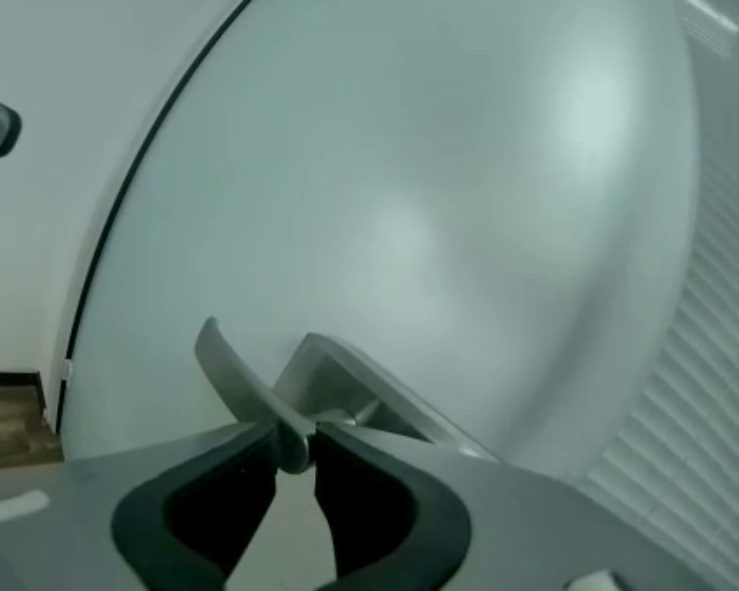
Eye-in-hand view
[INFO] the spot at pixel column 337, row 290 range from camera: 27 cm
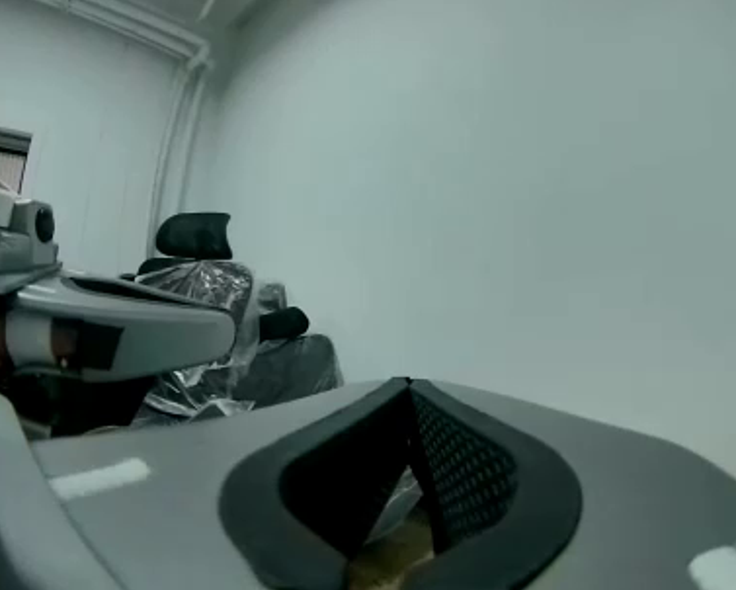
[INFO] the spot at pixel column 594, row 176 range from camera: 64 cm
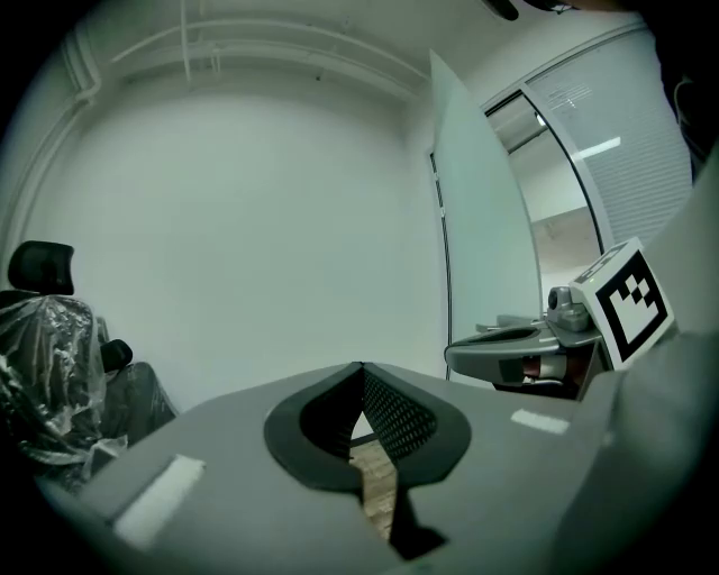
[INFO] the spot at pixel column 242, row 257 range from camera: 76 cm
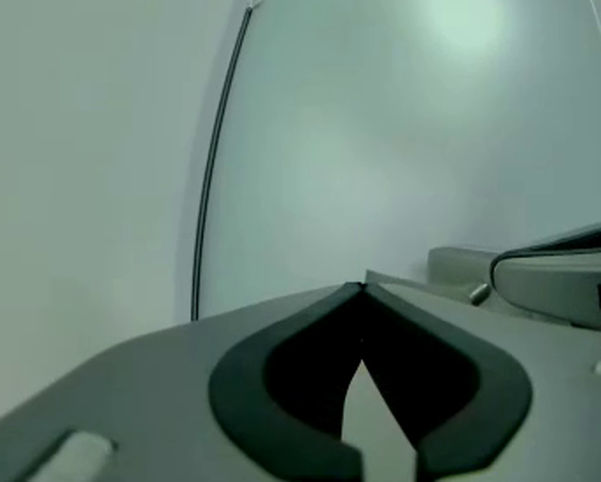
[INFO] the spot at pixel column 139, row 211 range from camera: 72 cm
